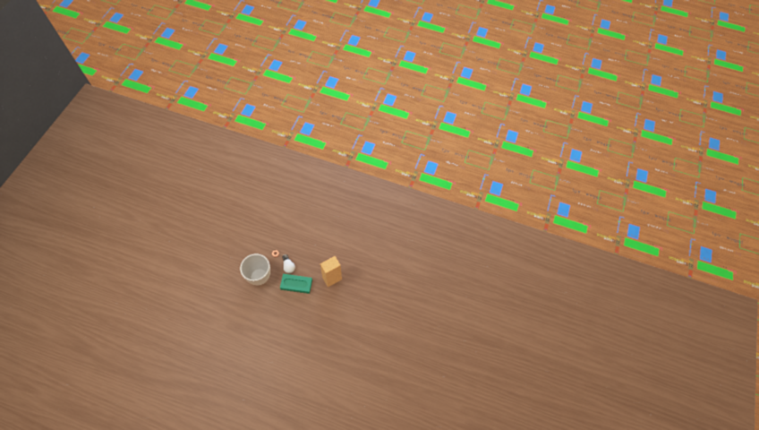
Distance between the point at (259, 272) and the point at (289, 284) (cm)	7.4
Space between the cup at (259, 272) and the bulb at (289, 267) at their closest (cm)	2.9
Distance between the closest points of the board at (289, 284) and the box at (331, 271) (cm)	2.1
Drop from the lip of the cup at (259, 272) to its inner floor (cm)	5.2
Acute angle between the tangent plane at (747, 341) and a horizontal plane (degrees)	0
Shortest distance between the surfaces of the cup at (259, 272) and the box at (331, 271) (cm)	10.5
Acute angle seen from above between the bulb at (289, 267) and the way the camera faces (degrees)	27
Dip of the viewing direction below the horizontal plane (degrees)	62
